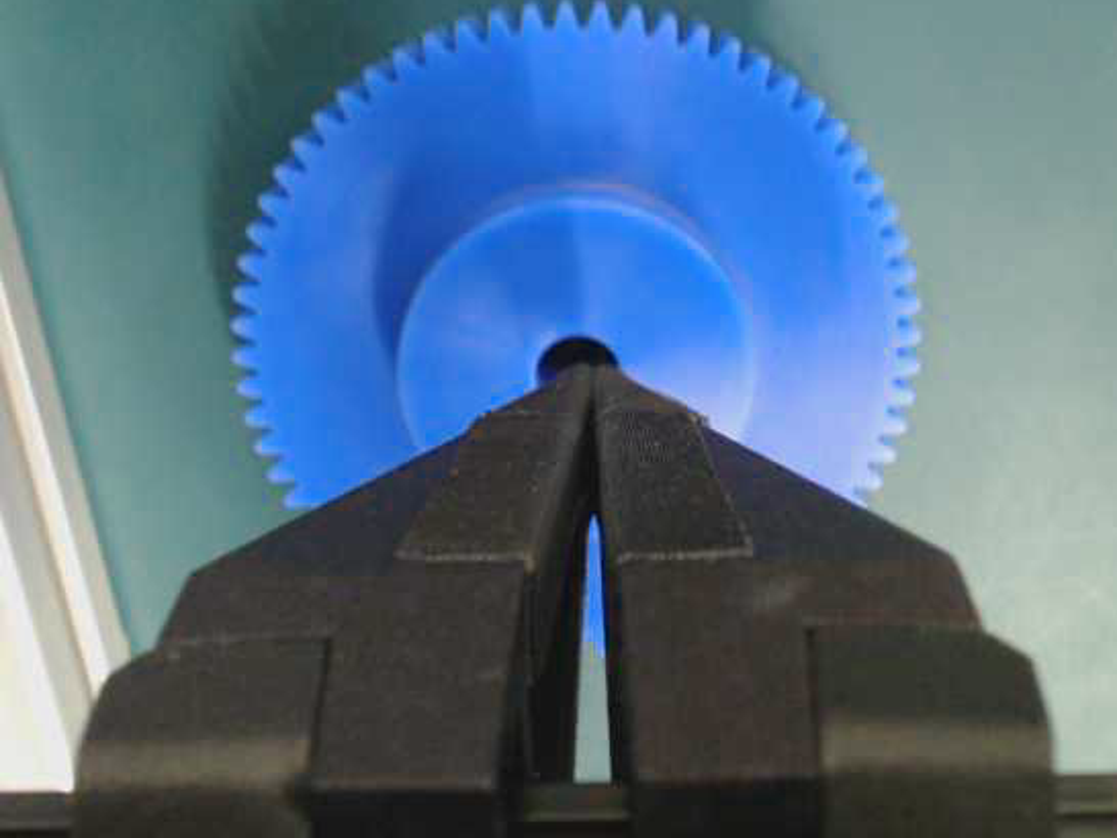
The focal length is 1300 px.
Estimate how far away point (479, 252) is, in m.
0.183
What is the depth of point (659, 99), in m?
0.186
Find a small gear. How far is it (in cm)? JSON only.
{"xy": [575, 266], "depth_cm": 18.4}
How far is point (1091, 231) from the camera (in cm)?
20.8
